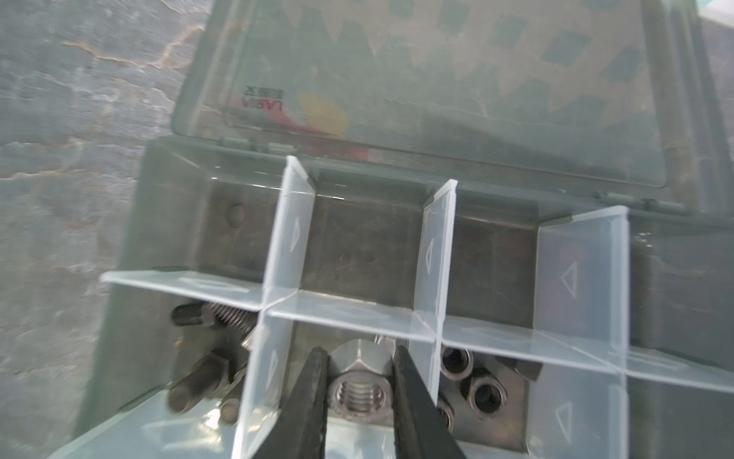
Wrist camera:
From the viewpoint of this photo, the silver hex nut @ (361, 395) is 8.8 cm away.
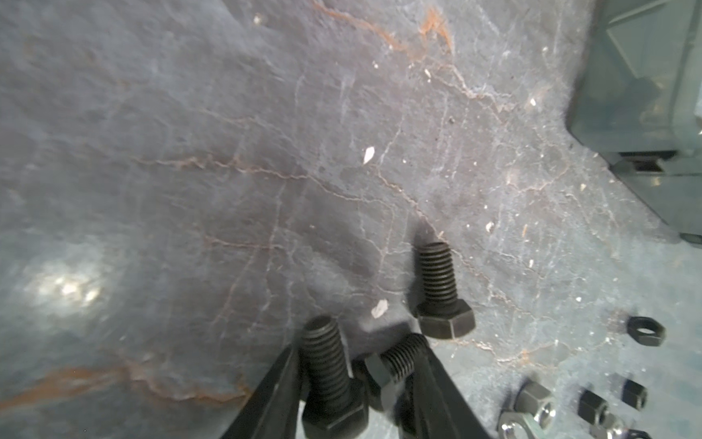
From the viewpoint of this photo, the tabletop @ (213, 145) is 7.9 cm away.
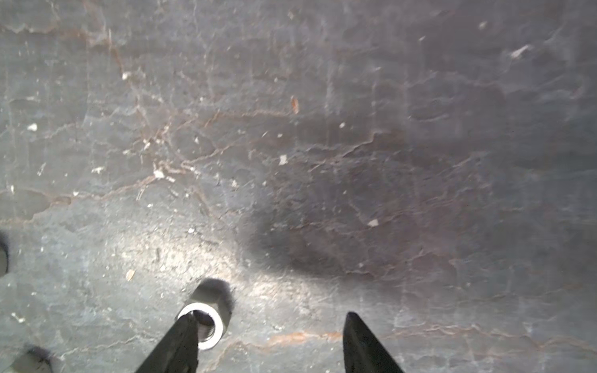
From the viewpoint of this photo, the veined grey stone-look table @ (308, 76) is 12.7 cm away.
